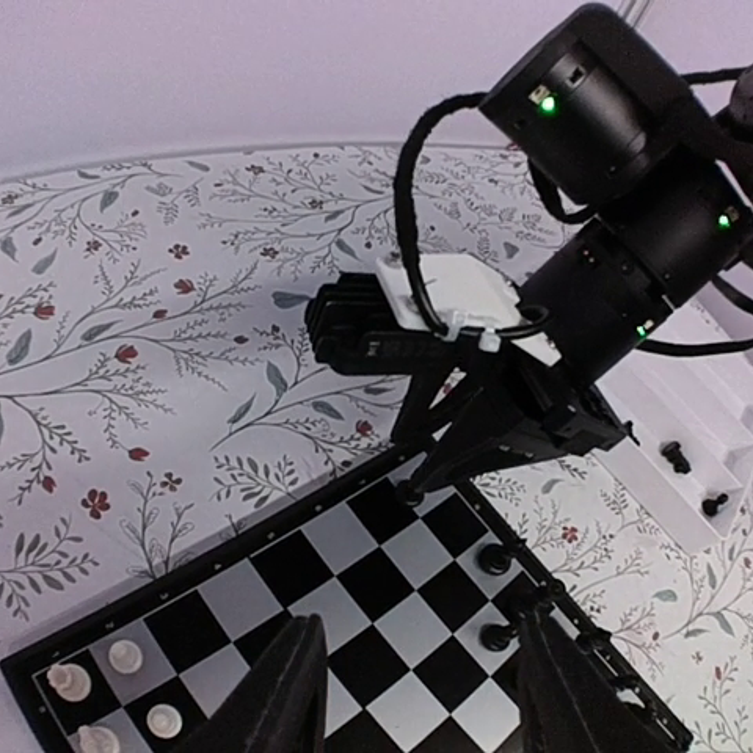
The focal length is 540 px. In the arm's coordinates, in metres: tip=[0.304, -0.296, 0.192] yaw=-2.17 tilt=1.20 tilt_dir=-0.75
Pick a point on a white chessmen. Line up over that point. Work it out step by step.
White chessmen: at (69, 678)
Going straight down, the gripper lands at: (286, 705)
Offset right in the picture: about -0.100 m
Offset up in the picture: about -0.013 m (measured in the arm's xy plane; from this camera angle, the point appears above the landing spot)
Picture right, in the arm's axes = (cos(yaw), sin(yaw)) = (cos(-2.17), sin(-2.17)) = (-0.564, -0.826)
Picture up, in the arm's axes = (-sin(yaw), cos(yaw)) = (0.826, -0.564)
Move = offset right * picture right + offset up * picture up = -0.100 * (-0.564, -0.826) + (-0.013) * (0.826, -0.564) = (0.046, 0.090) m
Goal = tip + move = (0.304, -0.296) + (0.046, 0.090) = (0.350, -0.206) m
Length of the move = sqrt(0.046^2 + 0.090^2) = 0.101 m
Lined up before the move (within 0.02 m)? 0.101 >= 0.02, so no
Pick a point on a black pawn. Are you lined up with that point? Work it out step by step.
Black pawn: at (494, 636)
Going straight down, the gripper lands at: (286, 705)
Offset right in the picture: about 0.105 m
Offset up in the picture: about 0.043 m
Picture right, in the arm's axes = (cos(yaw), sin(yaw)) = (cos(-2.17), sin(-2.17)) = (-0.564, -0.826)
Picture up, in the arm's axes = (-sin(yaw), cos(yaw)) = (0.826, -0.564)
Move = offset right * picture right + offset up * picture up = 0.105 * (-0.564, -0.826) + 0.043 * (0.826, -0.564) = (-0.024, -0.111) m
Goal = tip + move = (0.304, -0.296) + (-0.024, -0.111) = (0.280, -0.407) m
Length of the move = sqrt((-0.024)^2 + (-0.111)^2) = 0.114 m
Lined up (within 0.02 m)? 0.114 >= 0.02, so no
